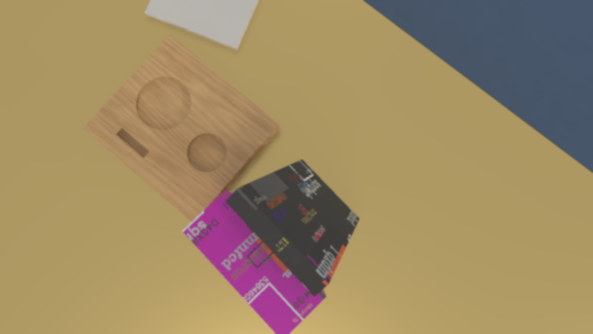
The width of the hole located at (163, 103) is 1.7 in.
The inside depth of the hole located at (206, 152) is 0.3 in.
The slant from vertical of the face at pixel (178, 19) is 89°.
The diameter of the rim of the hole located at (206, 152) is 1.2 in.
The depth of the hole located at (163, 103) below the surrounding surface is 0.2 in.
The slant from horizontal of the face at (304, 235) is 69°.
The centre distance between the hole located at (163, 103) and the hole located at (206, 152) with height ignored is 2.0 in.
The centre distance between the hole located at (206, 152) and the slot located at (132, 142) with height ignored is 2.3 in.
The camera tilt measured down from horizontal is 82°.
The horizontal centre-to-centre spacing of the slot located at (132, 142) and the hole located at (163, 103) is 1.5 in.
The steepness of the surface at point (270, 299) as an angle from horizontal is 0°.
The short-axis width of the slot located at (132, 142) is 0.3 in.
